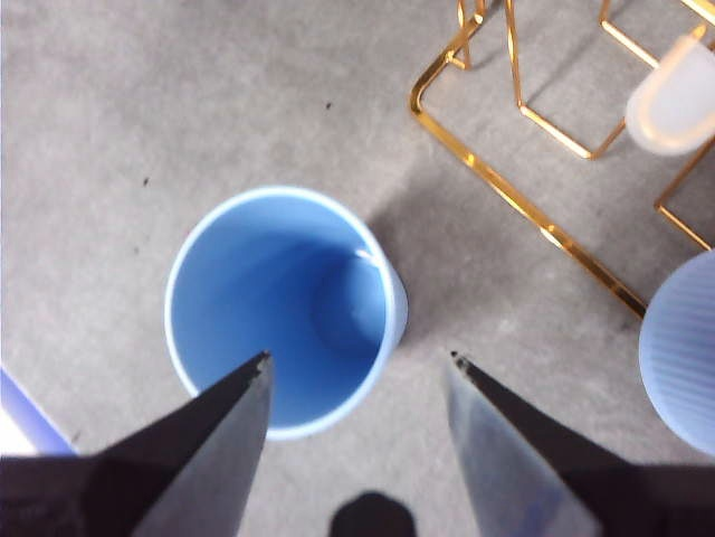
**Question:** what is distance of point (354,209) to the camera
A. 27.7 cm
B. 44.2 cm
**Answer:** A. 27.7 cm

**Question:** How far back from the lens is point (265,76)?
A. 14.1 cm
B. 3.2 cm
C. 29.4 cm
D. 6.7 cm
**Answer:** C. 29.4 cm

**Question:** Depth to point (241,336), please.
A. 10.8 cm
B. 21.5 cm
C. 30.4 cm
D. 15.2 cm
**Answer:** B. 21.5 cm

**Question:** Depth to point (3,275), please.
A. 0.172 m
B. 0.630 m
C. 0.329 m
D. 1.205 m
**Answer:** C. 0.329 m

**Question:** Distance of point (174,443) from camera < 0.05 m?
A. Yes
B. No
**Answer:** B. No

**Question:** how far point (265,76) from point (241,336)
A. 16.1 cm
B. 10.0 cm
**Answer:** A. 16.1 cm

